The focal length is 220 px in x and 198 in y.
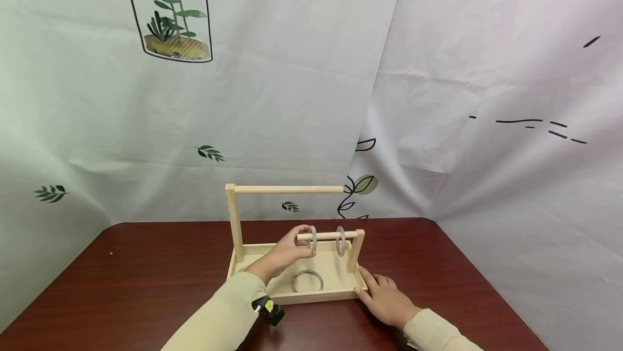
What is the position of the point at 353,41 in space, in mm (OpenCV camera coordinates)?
(73, -292, 437)

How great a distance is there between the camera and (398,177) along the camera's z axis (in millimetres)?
678

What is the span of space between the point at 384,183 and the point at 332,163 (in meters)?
0.195

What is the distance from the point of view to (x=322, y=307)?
47.5cm

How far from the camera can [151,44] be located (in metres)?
0.386

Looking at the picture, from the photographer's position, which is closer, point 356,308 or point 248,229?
point 356,308

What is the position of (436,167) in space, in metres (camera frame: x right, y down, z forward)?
(0.328, -0.027, 0.612)

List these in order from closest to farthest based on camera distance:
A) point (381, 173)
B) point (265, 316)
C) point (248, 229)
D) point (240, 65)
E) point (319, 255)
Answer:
point (265, 316) → point (240, 65) → point (319, 255) → point (381, 173) → point (248, 229)

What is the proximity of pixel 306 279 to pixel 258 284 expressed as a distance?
0.185 metres

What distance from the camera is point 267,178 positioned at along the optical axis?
605 millimetres

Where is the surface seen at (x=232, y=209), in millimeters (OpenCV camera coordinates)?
(-172, 76, 456)

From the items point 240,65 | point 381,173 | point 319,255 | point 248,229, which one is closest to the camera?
point 240,65

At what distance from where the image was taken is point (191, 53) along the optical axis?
1.326ft

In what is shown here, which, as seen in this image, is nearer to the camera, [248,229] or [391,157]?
[391,157]

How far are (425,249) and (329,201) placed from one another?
0.316 meters

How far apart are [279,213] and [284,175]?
0.158 meters

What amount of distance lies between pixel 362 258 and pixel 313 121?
1.370 ft

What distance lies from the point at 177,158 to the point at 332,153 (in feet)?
1.224

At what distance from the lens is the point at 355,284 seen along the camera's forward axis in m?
0.533

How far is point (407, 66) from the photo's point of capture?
1.684ft

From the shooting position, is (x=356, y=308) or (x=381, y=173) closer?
(x=356, y=308)

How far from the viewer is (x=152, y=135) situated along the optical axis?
488 millimetres

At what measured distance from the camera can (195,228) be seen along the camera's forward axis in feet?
2.109
